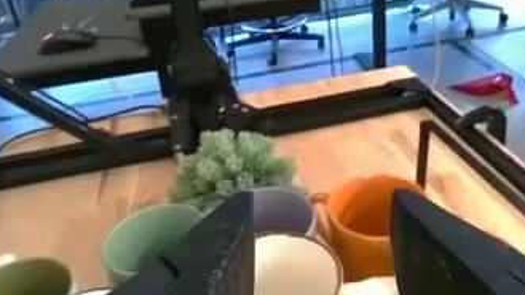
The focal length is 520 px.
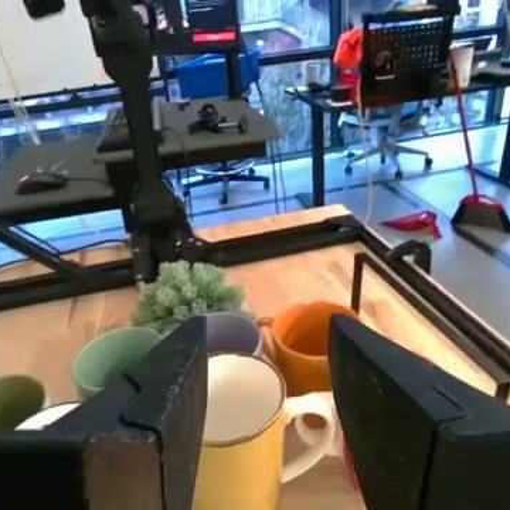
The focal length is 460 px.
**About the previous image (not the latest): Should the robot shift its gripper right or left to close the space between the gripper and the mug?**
left

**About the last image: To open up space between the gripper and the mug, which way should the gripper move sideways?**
right

